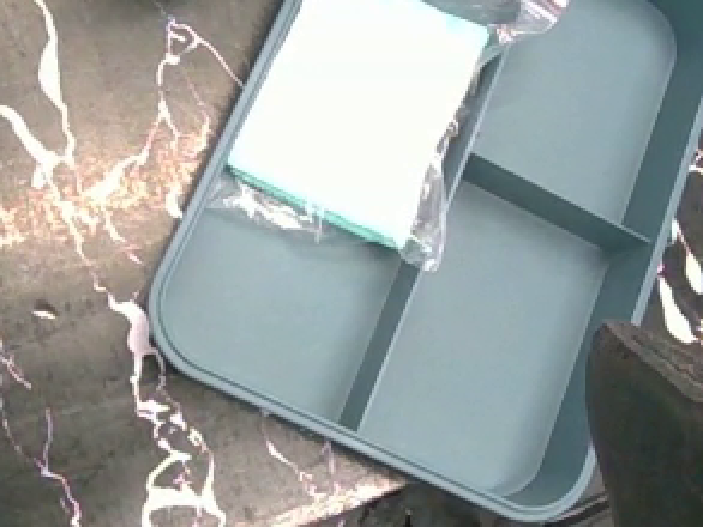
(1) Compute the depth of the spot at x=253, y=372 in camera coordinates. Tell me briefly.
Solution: The camera depth at the spot at x=253, y=372 is 34.7cm.
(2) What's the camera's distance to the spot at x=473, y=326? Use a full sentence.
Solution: The distance from the camera to the spot at x=473, y=326 is 37.3cm.
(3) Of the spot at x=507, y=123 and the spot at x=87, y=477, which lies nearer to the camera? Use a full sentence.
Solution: Between the spot at x=507, y=123 and the spot at x=87, y=477, the one more in the foreground is the spot at x=87, y=477.
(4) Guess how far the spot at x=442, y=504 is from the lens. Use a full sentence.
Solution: The spot at x=442, y=504 has a depth from the camera of 36.7cm.
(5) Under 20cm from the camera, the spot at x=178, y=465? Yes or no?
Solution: No
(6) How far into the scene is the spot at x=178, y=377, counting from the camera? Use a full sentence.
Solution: The distance from the camera to the spot at x=178, y=377 is 34.1cm.
